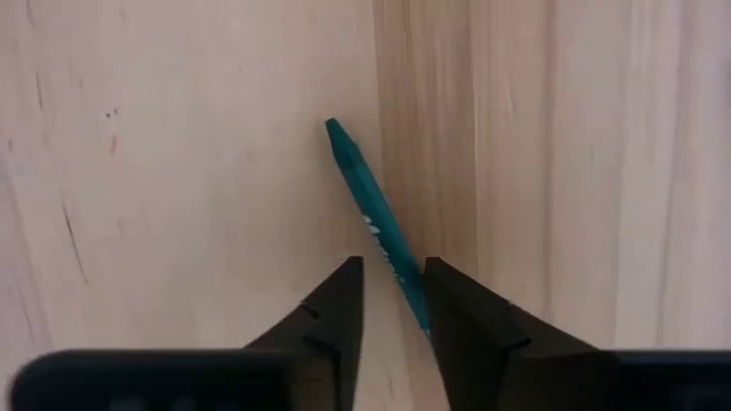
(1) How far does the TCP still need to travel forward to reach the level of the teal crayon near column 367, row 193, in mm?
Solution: 6 mm
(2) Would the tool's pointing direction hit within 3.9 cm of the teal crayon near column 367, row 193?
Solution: yes
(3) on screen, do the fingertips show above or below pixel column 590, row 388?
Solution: above
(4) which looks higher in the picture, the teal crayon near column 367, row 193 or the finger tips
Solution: the teal crayon near column 367, row 193
